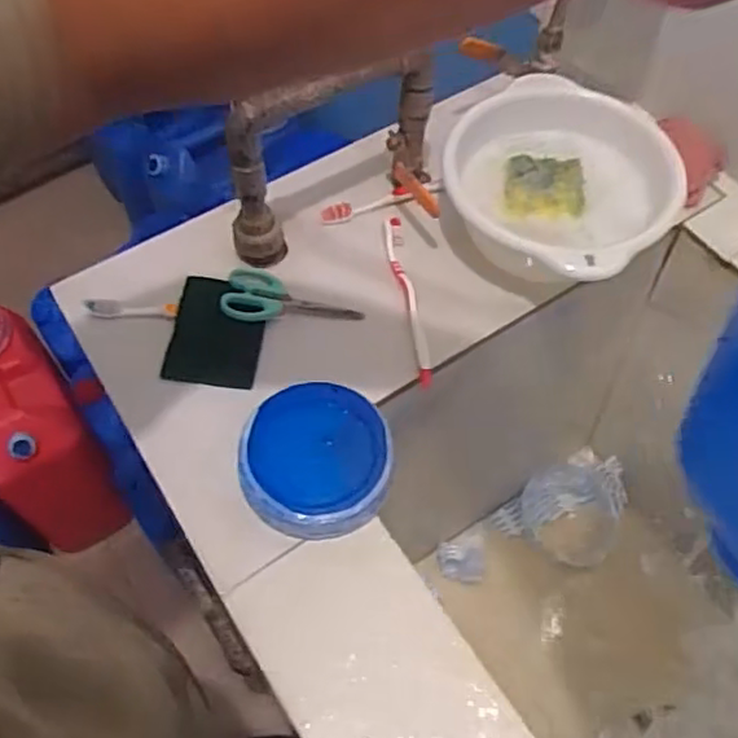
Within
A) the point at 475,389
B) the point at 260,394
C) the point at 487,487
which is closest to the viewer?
the point at 260,394

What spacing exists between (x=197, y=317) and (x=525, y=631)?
556 mm

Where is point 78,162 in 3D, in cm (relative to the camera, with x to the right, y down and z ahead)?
(-69.6, -49.4, 177.7)

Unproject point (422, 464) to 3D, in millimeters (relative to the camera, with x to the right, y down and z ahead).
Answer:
(63, 111, 893)

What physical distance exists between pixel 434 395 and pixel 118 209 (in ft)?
4.68

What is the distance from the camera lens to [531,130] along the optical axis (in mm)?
730

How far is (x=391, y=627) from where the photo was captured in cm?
54.0

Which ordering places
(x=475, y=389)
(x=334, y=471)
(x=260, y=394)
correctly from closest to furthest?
(x=334, y=471), (x=260, y=394), (x=475, y=389)

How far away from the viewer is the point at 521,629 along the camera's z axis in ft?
3.02

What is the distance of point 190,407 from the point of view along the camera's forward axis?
635 mm

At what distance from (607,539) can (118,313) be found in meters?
0.66

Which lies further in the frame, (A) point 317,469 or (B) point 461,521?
(B) point 461,521

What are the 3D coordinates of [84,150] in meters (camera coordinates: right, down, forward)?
(-0.663, -0.509, 1.732)

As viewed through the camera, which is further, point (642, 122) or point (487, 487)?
point (487, 487)

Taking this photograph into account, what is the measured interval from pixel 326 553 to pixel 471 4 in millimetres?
404

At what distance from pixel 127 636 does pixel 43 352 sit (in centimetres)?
90.1

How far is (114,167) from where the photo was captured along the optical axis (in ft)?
5.18

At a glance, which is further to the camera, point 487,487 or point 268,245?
point 487,487

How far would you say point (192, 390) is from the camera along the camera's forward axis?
2.082ft

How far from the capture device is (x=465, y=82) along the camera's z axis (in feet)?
2.58

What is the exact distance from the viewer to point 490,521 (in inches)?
39.82

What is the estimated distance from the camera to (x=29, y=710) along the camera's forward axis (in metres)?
0.33

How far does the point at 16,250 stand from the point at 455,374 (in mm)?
1562
